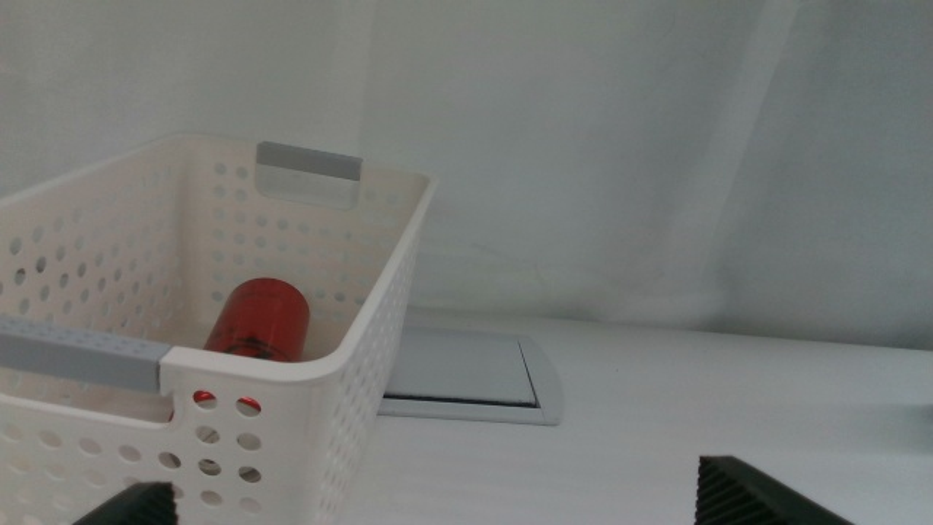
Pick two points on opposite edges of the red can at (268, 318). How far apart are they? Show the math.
True span ≈ 5.3 cm
Edges: (222, 311), (308, 325)
Apparent span = √((308 - 222)² + (325 - 311)²) = 87 px
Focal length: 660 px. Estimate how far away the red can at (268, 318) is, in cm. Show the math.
Depth = focal length · true span / apparent span = 660 · 5.3 / 87 = 40.2 cm
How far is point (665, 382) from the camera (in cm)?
49.1
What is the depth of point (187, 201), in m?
0.453
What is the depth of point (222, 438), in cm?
23.0
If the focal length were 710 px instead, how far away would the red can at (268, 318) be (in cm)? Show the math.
Depth = focal length · true span / apparent span = 710 · 5.3 / 87 = 43.3 cm
